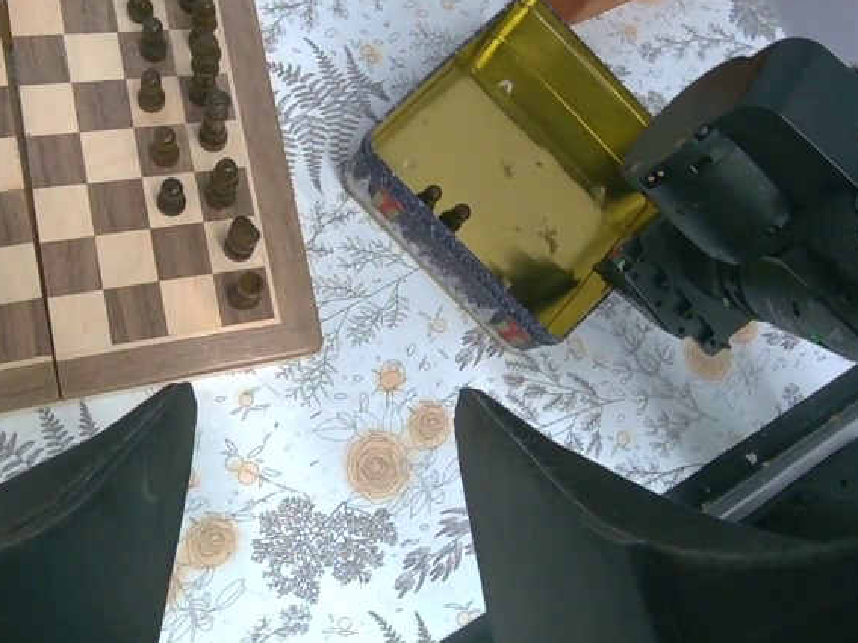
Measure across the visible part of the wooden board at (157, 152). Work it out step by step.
Physical span ≈ 14.2 cm
Opposite edges: (31, 173), (279, 132)
Span in pixels = √((279 - 31)² + (173 - 132)²) = 251 px
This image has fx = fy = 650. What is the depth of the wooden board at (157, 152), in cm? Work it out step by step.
Distance = focal length · physical span / span in pixels = 650 · 14.2 / 251 = 36.8 cm
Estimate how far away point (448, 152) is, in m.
0.441
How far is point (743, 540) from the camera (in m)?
0.064
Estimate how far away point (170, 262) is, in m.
0.361
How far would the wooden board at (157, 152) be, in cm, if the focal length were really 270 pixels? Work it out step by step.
Distance = focal length · physical span / span in pixels = 270 · 14.2 / 251 = 15.3 cm
